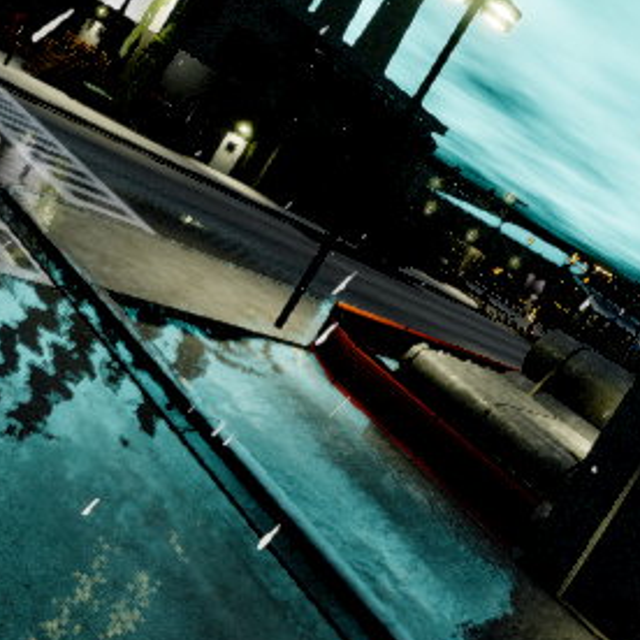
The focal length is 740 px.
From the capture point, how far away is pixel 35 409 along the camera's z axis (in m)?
10.6

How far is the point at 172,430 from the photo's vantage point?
11989mm

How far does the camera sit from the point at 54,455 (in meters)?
9.82

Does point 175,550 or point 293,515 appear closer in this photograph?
point 175,550

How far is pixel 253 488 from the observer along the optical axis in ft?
36.6

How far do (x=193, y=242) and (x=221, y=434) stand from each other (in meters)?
14.2

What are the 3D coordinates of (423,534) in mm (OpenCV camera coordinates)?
(1900, 3784, 13198)

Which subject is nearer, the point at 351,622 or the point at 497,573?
the point at 351,622

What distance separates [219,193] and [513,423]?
26738 millimetres

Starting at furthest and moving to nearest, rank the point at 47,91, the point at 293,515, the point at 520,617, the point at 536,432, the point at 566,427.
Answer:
the point at 47,91 → the point at 566,427 → the point at 536,432 → the point at 520,617 → the point at 293,515

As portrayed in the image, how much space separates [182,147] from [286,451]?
32.7 meters

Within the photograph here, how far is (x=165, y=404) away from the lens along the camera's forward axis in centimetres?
1254

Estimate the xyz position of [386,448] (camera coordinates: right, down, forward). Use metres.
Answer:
(1.50, 2.72, 15.90)

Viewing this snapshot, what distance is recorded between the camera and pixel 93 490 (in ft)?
31.3

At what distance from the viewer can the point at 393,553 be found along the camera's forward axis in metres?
12.3

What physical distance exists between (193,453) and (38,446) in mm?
2318

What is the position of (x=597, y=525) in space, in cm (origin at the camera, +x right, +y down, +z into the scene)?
(500, 372, 1279)

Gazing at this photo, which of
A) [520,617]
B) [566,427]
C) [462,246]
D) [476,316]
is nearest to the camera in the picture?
[520,617]

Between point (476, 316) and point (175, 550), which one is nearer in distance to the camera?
point (175, 550)

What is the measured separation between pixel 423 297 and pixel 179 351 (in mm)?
33245

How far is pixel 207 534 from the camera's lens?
387 inches

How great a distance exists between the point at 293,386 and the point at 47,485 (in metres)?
7.82

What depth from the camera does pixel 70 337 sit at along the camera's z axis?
13303 mm
